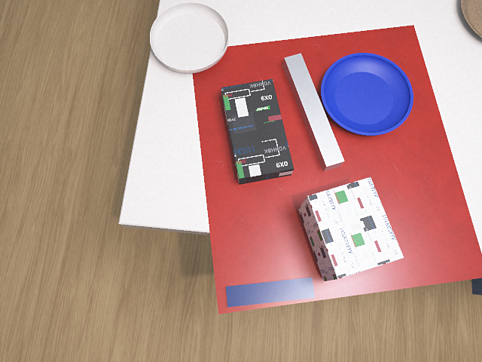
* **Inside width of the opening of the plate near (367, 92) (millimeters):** 124
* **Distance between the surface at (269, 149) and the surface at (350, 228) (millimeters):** 151
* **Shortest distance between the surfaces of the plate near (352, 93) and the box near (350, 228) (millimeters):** 80
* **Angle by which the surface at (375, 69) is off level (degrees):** 26
